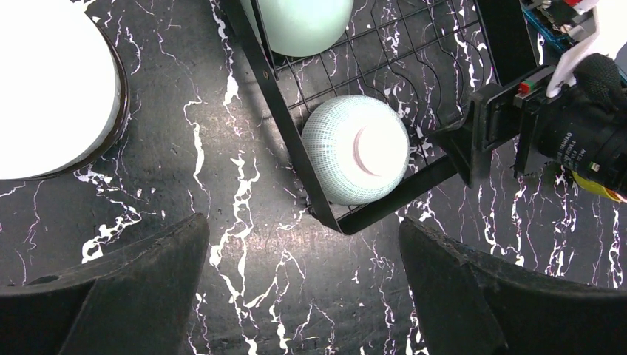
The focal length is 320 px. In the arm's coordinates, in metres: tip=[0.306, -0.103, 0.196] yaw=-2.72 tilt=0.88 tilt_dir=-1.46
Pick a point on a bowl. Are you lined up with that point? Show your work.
Bowl: pixel (356, 140)
Going straight down, the gripper lands at: (242, 188)
Offset right in the image: about 0.081 m
Offset up in the image: about 0.045 m
Image right, in the arm's axes = (cos(yaw), sin(yaw)) = (cos(-2.72), sin(-2.72)) = (-0.912, -0.409)
Image up, in the arm's axes = (-sin(yaw), cos(yaw)) = (0.409, -0.912)
Move = offset right * image right + offset up * image up = 0.081 * (-0.912, -0.409) + 0.045 * (0.409, -0.912) = (-0.055, -0.074) m
New position = tip + move = (0.306, -0.103) + (-0.055, -0.074) = (0.251, -0.177) m
Distance to move = sqrt((-0.055)^2 + (-0.074)^2) = 0.092 m
Lined up (within 0.02 m)? 0.092 >= 0.02, so no
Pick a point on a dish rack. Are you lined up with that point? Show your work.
Dish rack: pixel (412, 57)
Going straight down, the gripper lands at: (242, 188)
Offset right in the image: about 0.198 m
Offset up in the image: about 0.150 m
Image right, in the arm's axes = (cos(yaw), sin(yaw)) = (cos(-2.72), sin(-2.72)) = (-0.912, -0.409)
Image up, in the arm's axes = (-sin(yaw), cos(yaw)) = (0.409, -0.912)
Move = offset right * image right + offset up * image up = 0.198 * (-0.912, -0.409) + 0.150 * (0.409, -0.912) = (-0.119, -0.218) m
New position = tip + move = (0.306, -0.103) + (-0.119, -0.218) = (0.187, -0.321) m
Distance to move = sqrt((-0.119)^2 + (-0.218)^2) = 0.248 m
Lined up (within 0.02 m)? 0.248 >= 0.02, so no
